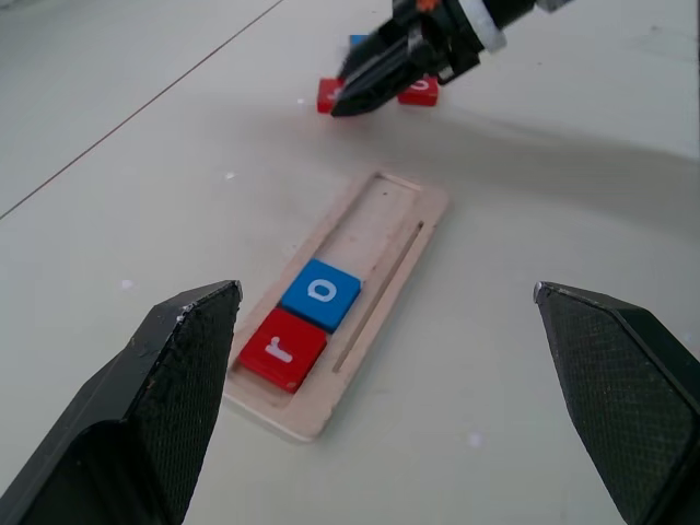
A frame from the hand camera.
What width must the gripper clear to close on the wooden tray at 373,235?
about 6.0 cm

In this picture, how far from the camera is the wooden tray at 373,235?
about 24.8 cm

